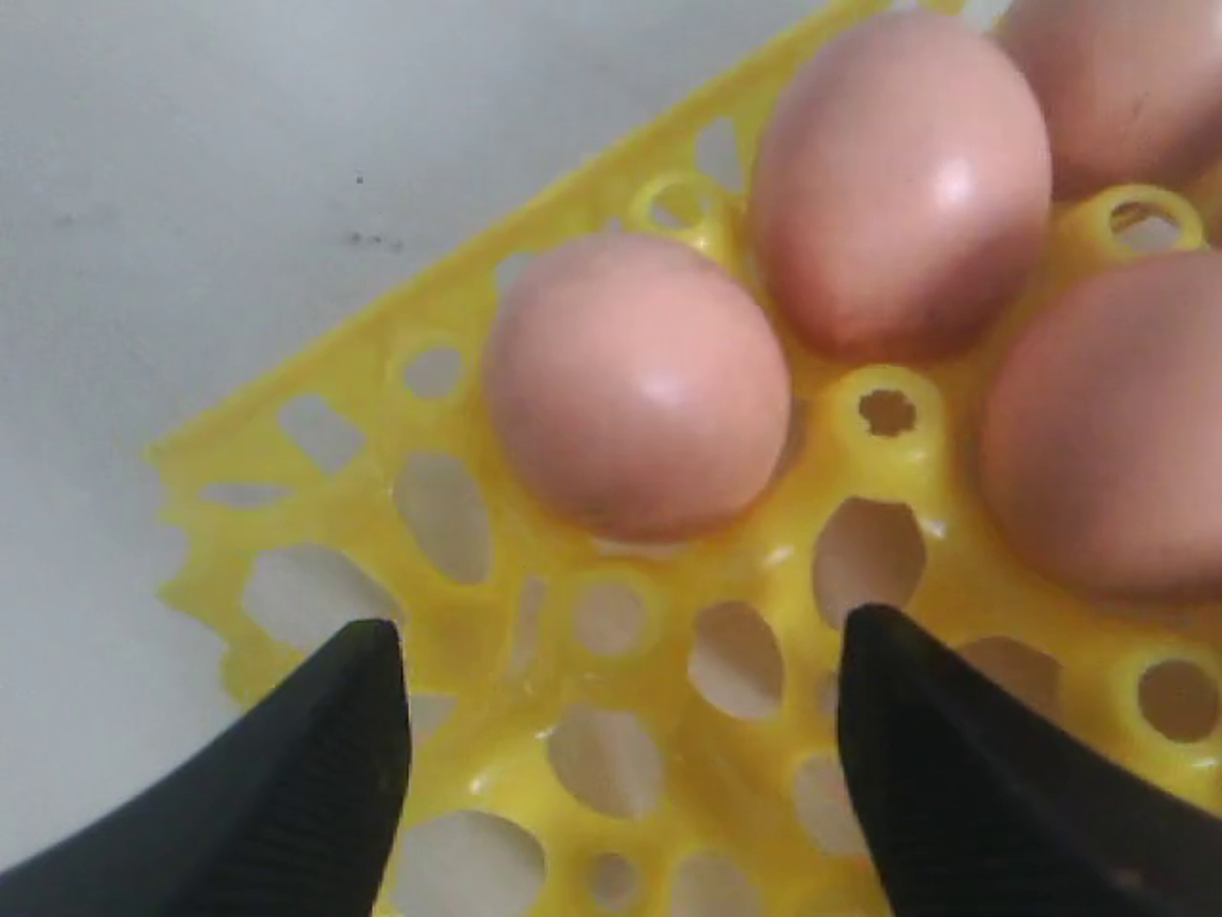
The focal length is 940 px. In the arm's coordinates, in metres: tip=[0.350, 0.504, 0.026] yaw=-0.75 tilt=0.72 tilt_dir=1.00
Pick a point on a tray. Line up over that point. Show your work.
Tray: at (573, 767)
Spot straight below the gripper: (653, 706)
Error right in the image ≈ -0.013 m
Error up in the image ≈ -0.011 m
Image right, in the arm's axes = (cos(yaw), sin(yaw)) = (cos(-0.75), sin(-0.75)) = (0.732, -0.682)
Image up, in the arm's axes = (-sin(yaw), cos(yaw)) = (0.682, 0.732)
Move = error right × image right + error up × image up = -0.013 × (0.732, -0.682) + (-0.011) × (0.682, 0.732) = (-0.017, 0.001) m
Goal = tip + move = (0.350, 0.504) + (-0.017, 0.001) = (0.333, 0.505) m
Distance to move = √((-0.017)² + 0.001²) = 0.017 m
Lined up to begin with (within 0.02 m)? 0.017 < 0.02, so yes
